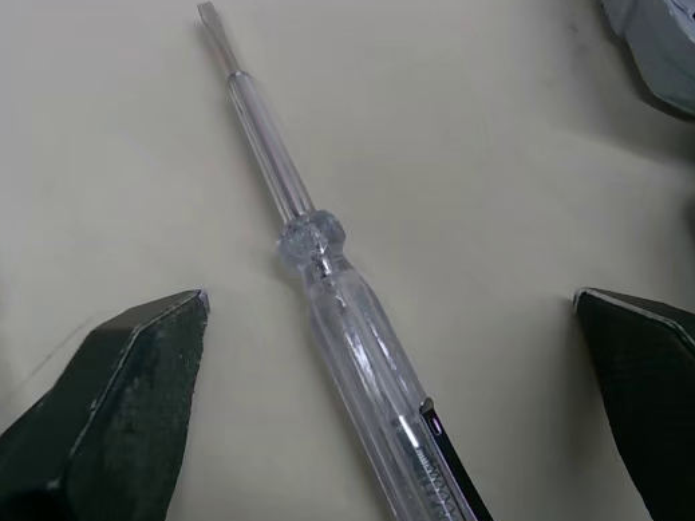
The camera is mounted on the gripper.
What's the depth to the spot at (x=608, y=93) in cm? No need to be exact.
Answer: 12 cm.
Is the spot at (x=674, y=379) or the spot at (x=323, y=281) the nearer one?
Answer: The spot at (x=674, y=379).
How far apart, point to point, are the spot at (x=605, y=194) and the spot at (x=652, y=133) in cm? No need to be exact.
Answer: 2 cm.
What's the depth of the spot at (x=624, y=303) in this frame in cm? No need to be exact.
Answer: 8 cm.
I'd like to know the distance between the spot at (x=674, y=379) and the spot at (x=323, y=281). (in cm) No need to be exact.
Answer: 6 cm.
